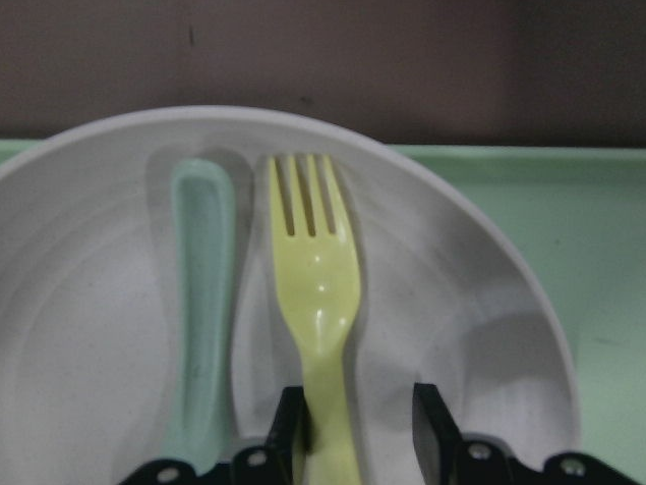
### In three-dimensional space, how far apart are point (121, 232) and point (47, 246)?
The straight-line distance between point (121, 232) and point (47, 246) is 2.1 cm.

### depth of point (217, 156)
The depth of point (217, 156) is 13.2 cm.

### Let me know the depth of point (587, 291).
The depth of point (587, 291) is 15.4 cm.

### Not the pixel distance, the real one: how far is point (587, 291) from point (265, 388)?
The direct distance between point (587, 291) and point (265, 388) works out to 11.0 cm.

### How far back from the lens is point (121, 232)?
From the lens, point (121, 232) is about 14.0 cm away.

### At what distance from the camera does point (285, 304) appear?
Relative to the camera, point (285, 304) sits at a depth of 14.1 cm.

